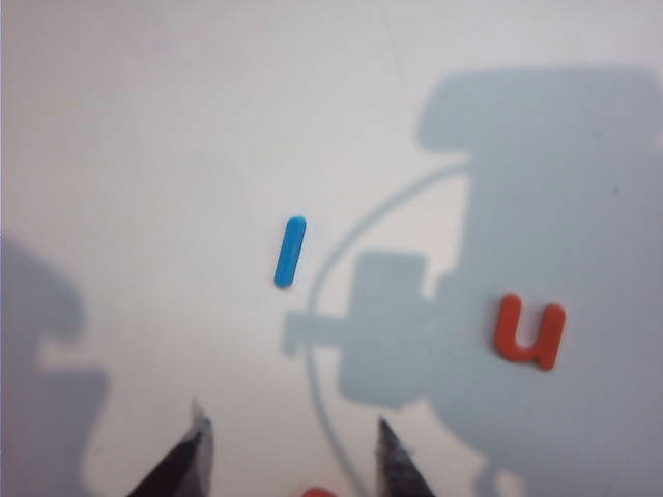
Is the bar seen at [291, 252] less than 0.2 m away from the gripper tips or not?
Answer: Yep
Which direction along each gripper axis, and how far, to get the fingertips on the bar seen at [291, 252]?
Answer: Left by 0.014 m, down by 0.029 m, forward by 0.114 m
